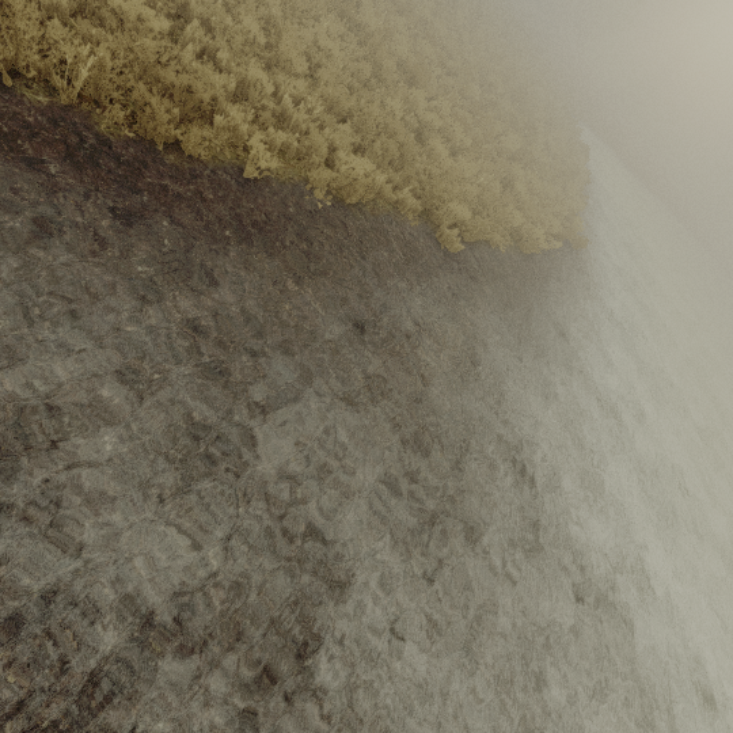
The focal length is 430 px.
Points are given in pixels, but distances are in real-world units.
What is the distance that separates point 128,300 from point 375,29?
33.7ft

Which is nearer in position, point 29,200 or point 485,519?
point 29,200

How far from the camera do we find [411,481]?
536 cm

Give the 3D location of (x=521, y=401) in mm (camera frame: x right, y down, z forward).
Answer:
(2839, 620, 7907)

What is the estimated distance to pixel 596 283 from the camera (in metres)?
14.7

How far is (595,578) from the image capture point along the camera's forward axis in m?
6.95

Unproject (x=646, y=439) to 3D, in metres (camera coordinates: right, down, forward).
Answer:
(7.27, 1.87, 11.22)

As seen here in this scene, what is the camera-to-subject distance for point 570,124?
2505 cm

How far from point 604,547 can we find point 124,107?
378 inches

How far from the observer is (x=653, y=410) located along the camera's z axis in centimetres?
1262

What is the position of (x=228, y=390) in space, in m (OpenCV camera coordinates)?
(-1.36, 0.23, 4.34)

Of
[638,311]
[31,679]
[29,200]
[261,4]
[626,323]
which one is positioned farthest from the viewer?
[638,311]

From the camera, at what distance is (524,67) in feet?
76.7

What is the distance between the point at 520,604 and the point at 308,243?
552 cm

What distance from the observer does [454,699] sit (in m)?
4.47

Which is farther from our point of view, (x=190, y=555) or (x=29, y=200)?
(x=29, y=200)

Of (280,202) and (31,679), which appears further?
(280,202)

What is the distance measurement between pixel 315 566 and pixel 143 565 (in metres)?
1.50

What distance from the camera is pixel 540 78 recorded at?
26.2 meters

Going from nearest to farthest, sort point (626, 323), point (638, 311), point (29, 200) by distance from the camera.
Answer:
1. point (29, 200)
2. point (626, 323)
3. point (638, 311)

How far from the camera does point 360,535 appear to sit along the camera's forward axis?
15.1 ft

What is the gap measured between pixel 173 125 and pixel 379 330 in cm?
355
